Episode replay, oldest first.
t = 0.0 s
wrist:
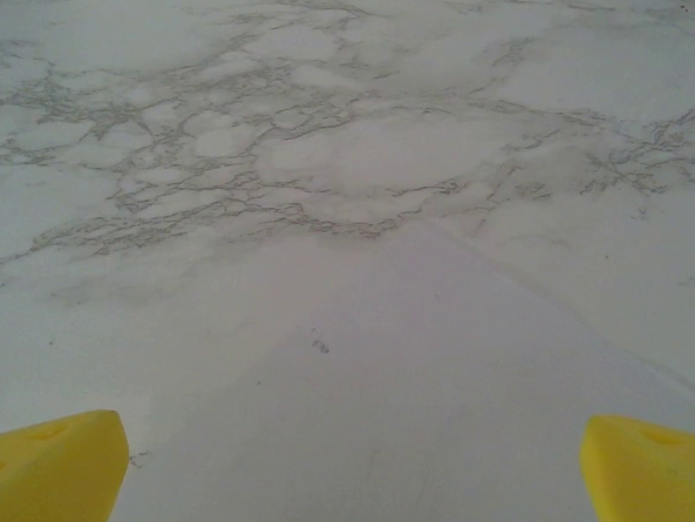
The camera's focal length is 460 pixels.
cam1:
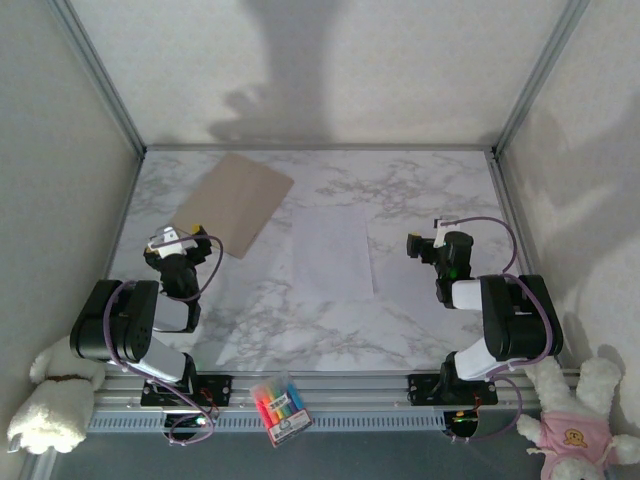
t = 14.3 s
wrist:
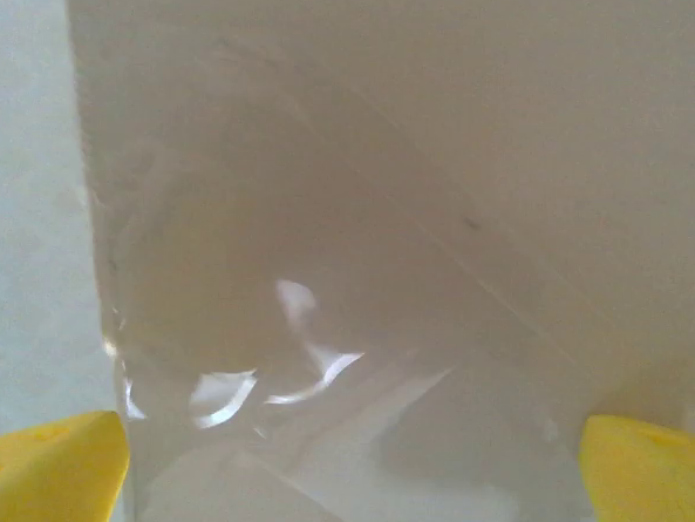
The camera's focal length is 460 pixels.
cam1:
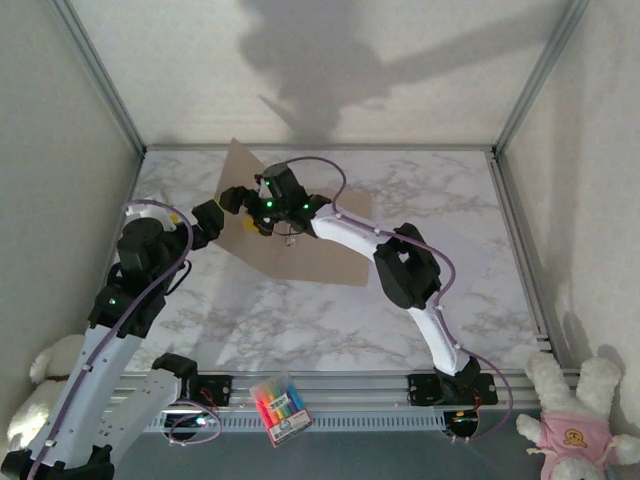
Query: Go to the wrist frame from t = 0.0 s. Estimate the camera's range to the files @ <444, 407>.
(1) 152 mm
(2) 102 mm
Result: (1)
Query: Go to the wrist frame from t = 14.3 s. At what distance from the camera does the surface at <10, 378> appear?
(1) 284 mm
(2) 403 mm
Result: (2)
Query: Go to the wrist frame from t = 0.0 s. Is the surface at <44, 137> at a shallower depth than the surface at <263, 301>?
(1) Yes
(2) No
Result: (2)
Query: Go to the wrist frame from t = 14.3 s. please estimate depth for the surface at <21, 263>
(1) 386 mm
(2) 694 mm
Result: (1)
